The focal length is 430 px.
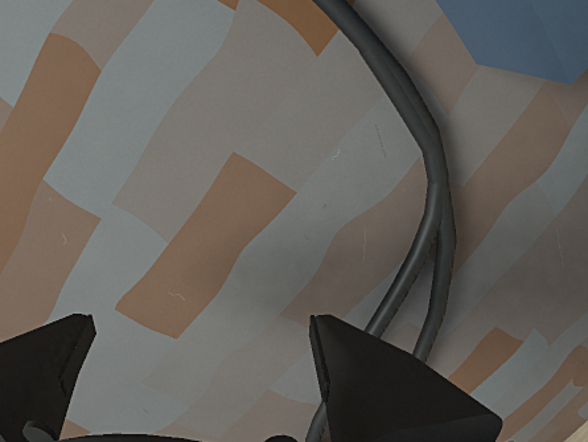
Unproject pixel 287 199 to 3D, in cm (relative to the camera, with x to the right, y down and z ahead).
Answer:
(-0.2, -0.7, 12.8)

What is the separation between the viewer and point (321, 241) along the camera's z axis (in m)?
0.14

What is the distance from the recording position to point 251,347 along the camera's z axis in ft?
0.49

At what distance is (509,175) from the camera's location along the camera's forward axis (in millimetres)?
135

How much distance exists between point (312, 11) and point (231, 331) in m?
0.11

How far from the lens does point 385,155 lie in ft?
0.41

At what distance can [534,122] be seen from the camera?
128mm

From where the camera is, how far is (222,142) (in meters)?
0.12

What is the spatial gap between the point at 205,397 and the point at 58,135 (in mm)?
113

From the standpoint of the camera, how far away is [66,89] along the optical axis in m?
0.10

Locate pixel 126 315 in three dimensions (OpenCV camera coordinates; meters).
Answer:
(-0.058, 0.034, 0.139)

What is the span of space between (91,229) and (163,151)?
0.116 feet

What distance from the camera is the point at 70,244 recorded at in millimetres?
125

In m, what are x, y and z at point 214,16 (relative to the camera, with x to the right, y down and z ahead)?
(-0.020, -0.054, 0.103)

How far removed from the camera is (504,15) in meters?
0.08
